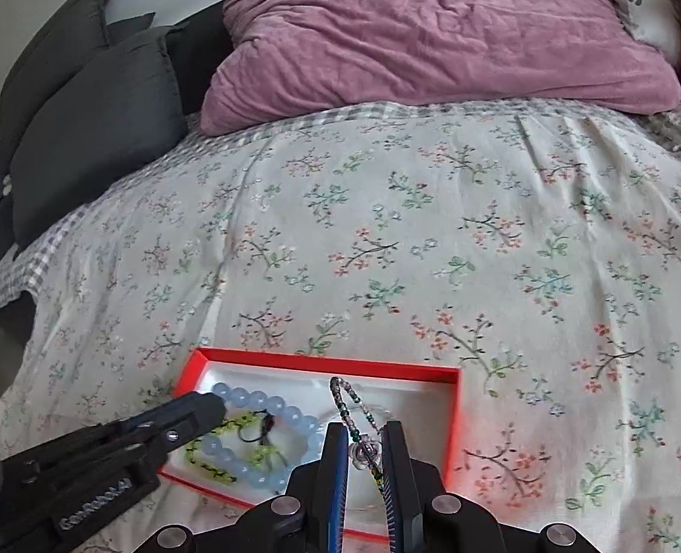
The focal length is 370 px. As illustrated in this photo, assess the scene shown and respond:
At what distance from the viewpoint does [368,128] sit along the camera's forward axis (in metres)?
0.43

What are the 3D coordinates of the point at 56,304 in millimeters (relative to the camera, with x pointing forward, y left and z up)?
(519, 501, -23)

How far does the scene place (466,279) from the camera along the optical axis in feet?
0.91

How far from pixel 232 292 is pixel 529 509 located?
0.30 meters

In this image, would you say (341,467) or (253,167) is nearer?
(341,467)

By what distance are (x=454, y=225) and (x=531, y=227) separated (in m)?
0.07

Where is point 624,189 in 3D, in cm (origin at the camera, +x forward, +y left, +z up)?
(26.7, -25.7, 9.4)

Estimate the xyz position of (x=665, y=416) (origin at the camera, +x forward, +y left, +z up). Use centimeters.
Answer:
(15.9, -21.0, -8.0)

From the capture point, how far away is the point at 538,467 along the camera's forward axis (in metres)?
0.17

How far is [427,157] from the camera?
0.36 metres

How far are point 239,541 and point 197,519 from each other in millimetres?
200

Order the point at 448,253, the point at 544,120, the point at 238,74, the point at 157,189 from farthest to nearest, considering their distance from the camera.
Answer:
the point at 238,74
the point at 157,189
the point at 544,120
the point at 448,253

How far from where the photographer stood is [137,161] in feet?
2.38

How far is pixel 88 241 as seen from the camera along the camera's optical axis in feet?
1.78

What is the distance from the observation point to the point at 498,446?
19.2 cm

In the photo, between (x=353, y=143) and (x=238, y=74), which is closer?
(x=353, y=143)

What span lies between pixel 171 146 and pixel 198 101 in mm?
212

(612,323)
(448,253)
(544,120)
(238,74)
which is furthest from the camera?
(238,74)

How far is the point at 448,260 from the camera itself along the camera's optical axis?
0.971 feet

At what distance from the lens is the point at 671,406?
162 millimetres

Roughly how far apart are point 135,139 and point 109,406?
62.2 cm

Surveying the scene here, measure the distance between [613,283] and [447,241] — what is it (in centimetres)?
14.3
